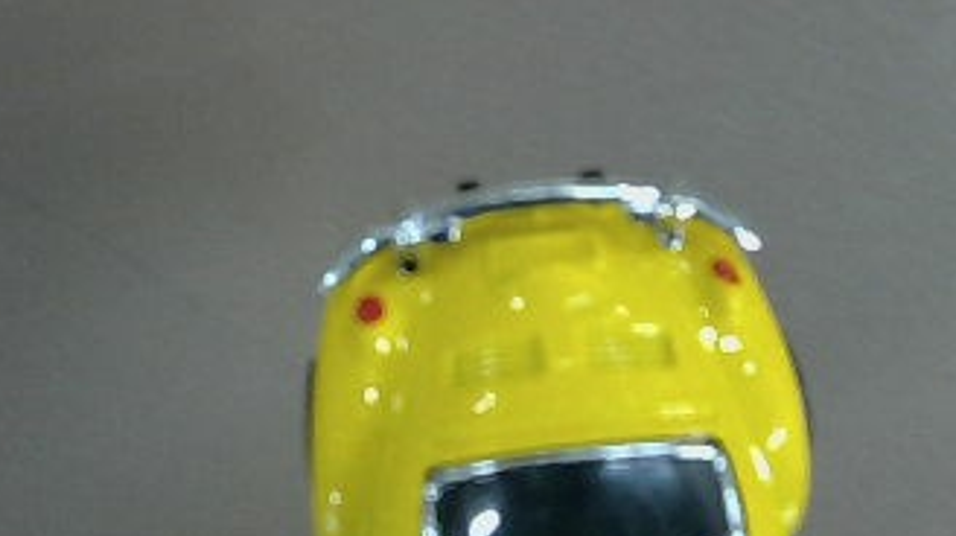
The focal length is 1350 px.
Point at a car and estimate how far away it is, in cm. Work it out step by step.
Pixel: (561, 418)
Edge pixels: (314, 521), (804, 514)
Apparent span = √((804 - 314)² + (521 - 514)²) = 490 px
Real span ≈ 4.1 cm
Depth = focal length · real span / apparent span = 1350 · 4.1 / 490 = 11.3 cm
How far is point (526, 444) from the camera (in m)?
0.104
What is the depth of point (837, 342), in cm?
25.9
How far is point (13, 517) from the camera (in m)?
0.246
